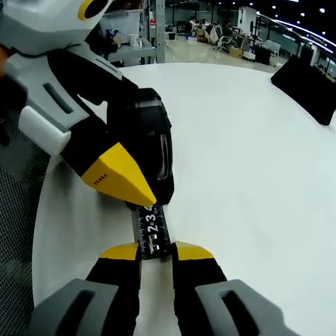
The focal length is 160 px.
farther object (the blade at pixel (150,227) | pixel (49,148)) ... the blade at pixel (150,227)
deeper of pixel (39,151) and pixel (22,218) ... pixel (39,151)
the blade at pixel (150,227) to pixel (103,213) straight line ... 0.05 m
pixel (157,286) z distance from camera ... 0.10 m
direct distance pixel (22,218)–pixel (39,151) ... 0.09 m
